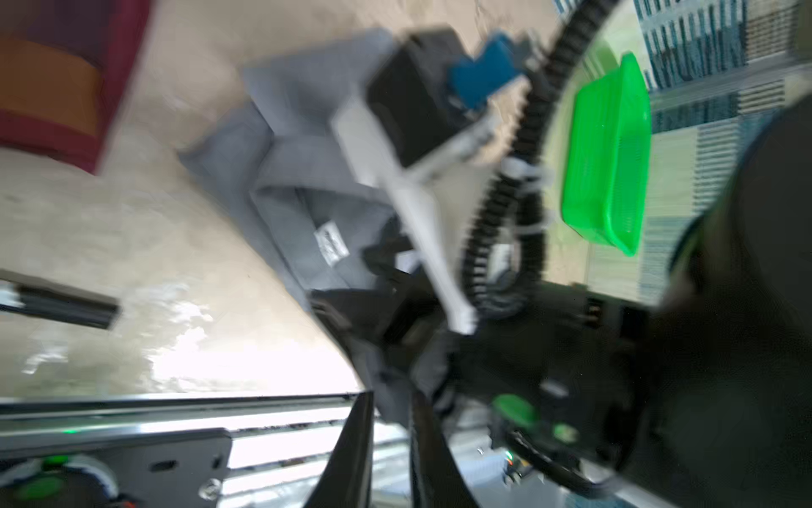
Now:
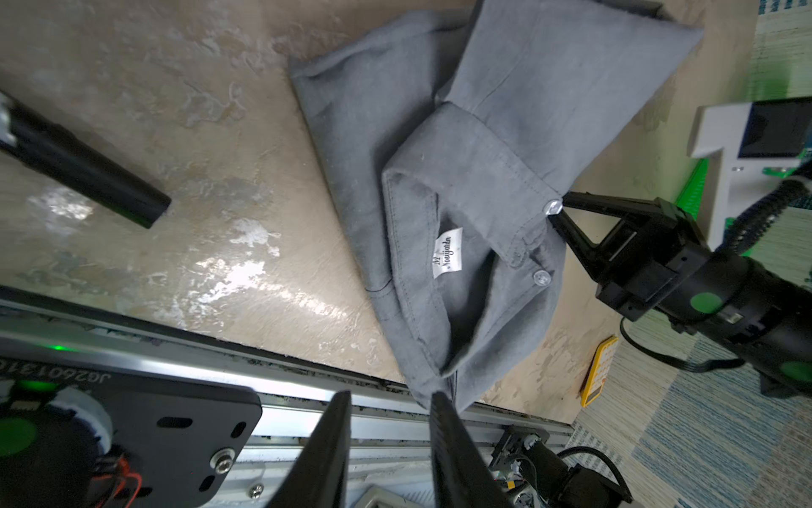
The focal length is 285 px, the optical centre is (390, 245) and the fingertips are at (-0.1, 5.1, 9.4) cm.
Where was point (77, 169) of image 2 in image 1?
[58, 309]
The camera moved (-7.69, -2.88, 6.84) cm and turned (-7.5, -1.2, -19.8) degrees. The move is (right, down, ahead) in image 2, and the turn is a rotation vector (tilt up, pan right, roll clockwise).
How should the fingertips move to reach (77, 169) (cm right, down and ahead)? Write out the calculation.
Match in image 1: (58, 309)
Lens distortion: small, but non-square pixels can throw off triangulation
Depth ≈ 9.7 cm
Right of the camera ≈ -10.7 cm
Down from the camera ≈ -2.4 cm
Offset = (right, down, depth) - fingertips = (-10.7, -2.4, 9.7) - (-0.1, 5.1, 9.4) = (-10.6, -7.5, 0.3) cm
Between the fingers? no
